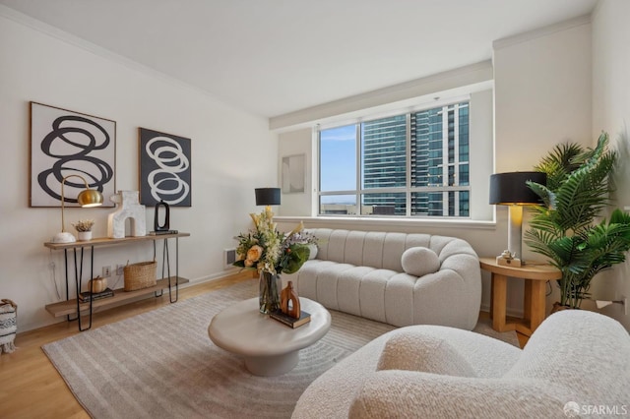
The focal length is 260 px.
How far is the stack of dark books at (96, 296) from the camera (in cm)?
245.9
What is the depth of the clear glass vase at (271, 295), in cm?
181.9
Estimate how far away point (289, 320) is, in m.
1.676
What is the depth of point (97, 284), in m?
2.506
